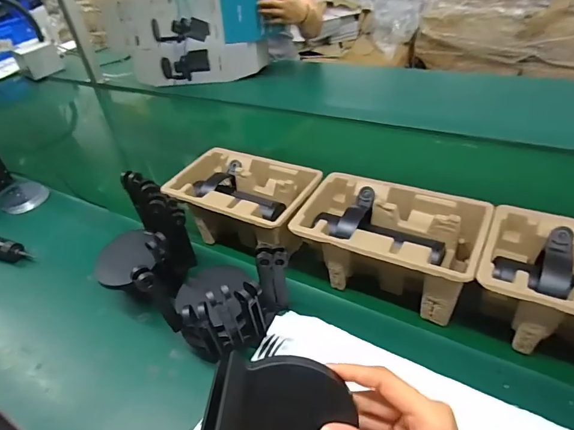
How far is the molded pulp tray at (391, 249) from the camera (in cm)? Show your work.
Edges: (293, 216), (475, 277)
Real span: about 26.4 cm
Apparent span = sqrt((475 - 293)^2 + (277 - 216)^2) = 192 px
Focal length: about 400 px
Distance from the camera = focal length * real span / apparent span = 400 * 26.4 / 192 = 55.0 cm
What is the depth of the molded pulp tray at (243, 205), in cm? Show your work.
Edges: (163, 184), (294, 214)
Real span: about 22.0 cm
Apparent span = sqrt((294 - 163)^2 + (214 - 184)^2) = 134 px
Distance from the camera = focal length * real span / apparent span = 400 * 22.0 / 134 = 65.7 cm
